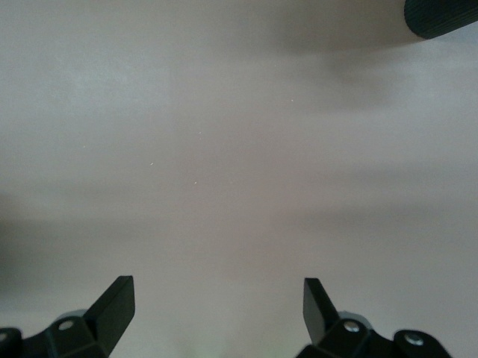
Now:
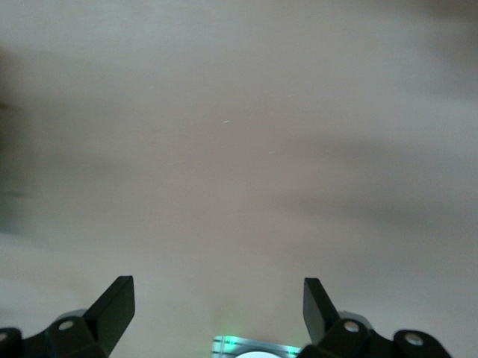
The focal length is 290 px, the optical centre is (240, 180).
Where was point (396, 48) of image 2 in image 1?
[273, 83]
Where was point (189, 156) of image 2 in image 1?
[126, 201]
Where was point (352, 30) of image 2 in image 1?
[234, 76]
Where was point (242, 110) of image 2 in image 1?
[162, 154]
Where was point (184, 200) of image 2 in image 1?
[129, 240]
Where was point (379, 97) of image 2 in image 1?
[270, 123]
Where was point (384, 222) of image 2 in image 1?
[308, 229]
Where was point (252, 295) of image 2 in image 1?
[210, 322]
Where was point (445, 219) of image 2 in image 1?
[360, 217]
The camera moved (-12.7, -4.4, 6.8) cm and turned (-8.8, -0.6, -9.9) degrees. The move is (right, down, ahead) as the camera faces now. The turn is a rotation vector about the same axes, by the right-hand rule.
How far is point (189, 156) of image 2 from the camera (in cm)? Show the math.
In image 1: (126, 201)
Lens distortion: small
With the camera's turn undone = (126, 201) rotated by (8.8, 0.6, 9.9) degrees = (131, 137)
Disparity in x = 131 - 189 = -58 px
Pixels from centre = 131 - 240 = -109 px
Depth = (focal length × move right - pixels from centre × move ahead) / disparity = (290 × (-12.7) - (-109) × 6.8) / (-58) = (-3683 - (-741.2)) / (-58) = -2941.8 / (-58) = 50.7 cm
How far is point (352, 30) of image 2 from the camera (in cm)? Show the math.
In image 1: (234, 76)
Lens distortion: small
With the camera's turn undone = (234, 76) rotated by (8.8, 0.6, 9.9) degrees = (260, 23)
Disparity in x = 260 - 352 = -92 px
Pixels from centre = 260 - 240 = 20 px
Depth = (focal length × move right - pixels from centre × move ahead) / disparity = (290 × (-12.7) - 20 × 6.8) / (-92) = (-3683 - 136) / (-92) = -3819 / (-92) = 41.5 cm
